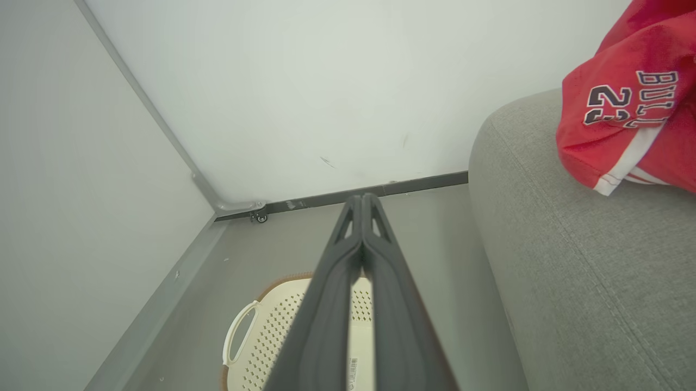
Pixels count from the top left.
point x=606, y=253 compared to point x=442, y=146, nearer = point x=606, y=253
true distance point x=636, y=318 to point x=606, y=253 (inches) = 2.2
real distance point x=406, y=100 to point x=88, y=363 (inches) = 39.3
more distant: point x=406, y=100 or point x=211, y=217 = point x=211, y=217
